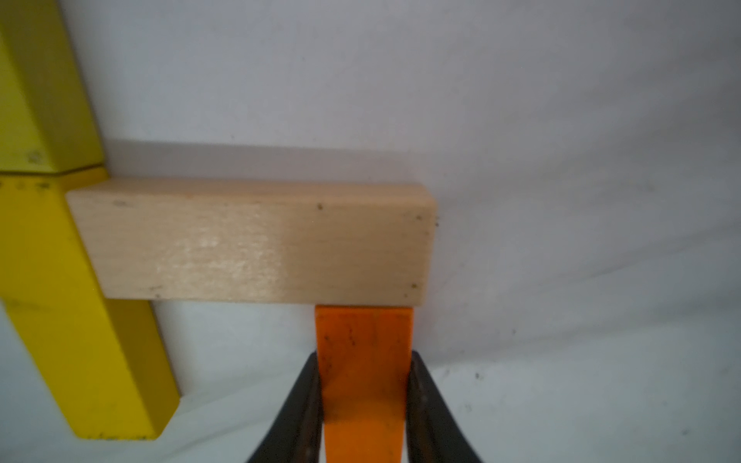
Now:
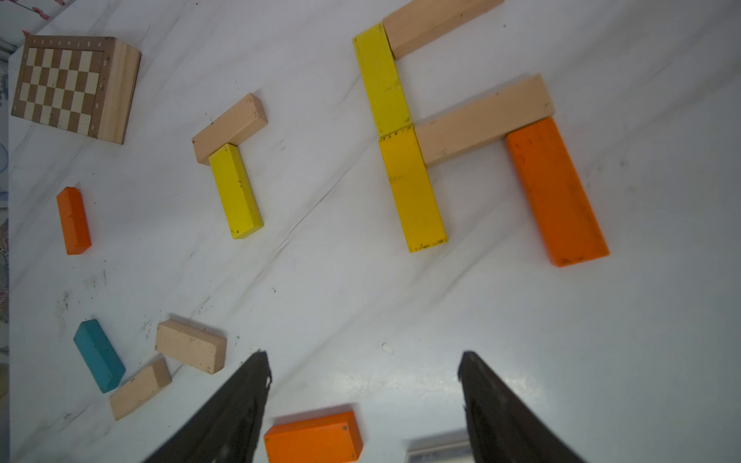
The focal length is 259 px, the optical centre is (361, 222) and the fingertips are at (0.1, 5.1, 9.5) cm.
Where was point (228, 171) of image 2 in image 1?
out of view
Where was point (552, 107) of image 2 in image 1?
[421, 293]
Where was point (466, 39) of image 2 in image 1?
out of view
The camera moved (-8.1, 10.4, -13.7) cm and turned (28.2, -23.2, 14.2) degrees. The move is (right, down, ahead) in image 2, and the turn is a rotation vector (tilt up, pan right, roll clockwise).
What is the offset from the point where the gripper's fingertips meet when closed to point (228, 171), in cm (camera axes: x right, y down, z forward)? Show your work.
Same point in image 1: out of view, so can't triangulate
Estimated depth ≈ 26.7 cm
Right of the camera ≈ -13.8 cm
Down from the camera ≈ -5.0 cm
From the fingertips = (right, down, depth) − fingertips = (-13.8, -5.0, 26.7) − (0.1, 5.1, 9.5) = (-13.9, -10.1, 17.2) cm
Between the fingers? no
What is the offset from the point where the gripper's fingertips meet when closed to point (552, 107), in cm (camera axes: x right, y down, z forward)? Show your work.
Same point in image 1: (421, 293)
Lens distortion: small
Corrected for the turn = (421, 293) rotated by (-28.2, 23.2, -14.2) degrees = (656, 469)
Shift in y = 469 − 107 = 362 px
Pixels from centre = 469 − 222 = 247 px
Depth = (focal length × move down − pixels from centre × move ahead) / shift = (259 × 10.4 − 247 × (-13.7)) / 362 = (2693.6 − (-3383.9)) / 362 = 6077.5 / 362 = 16.8 cm
Right of the camera ≈ 12.4 cm
Down from the camera ≈ -7.0 cm
From the fingertips = (right, down, depth) − fingertips = (12.4, -7.0, 16.8) − (0.1, 5.1, 9.5) = (12.3, -12.1, 7.3) cm
Between the fingers? no
